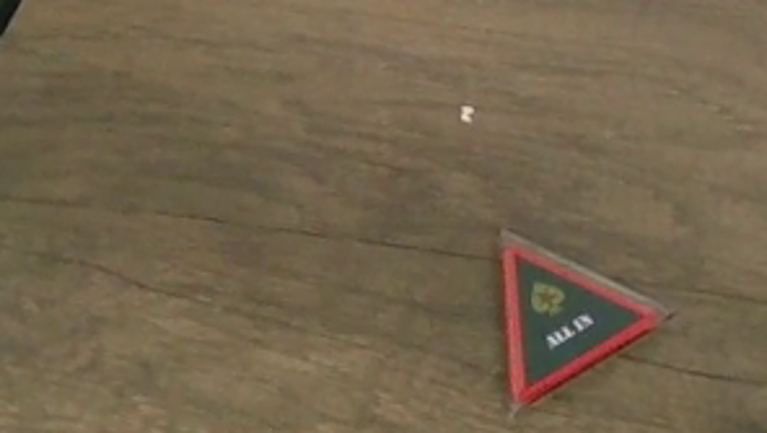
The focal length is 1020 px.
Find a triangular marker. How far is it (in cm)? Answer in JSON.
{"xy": [571, 317], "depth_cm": 36.7}
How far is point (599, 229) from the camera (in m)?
0.395
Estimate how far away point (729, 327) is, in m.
0.369
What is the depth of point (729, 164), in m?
0.412
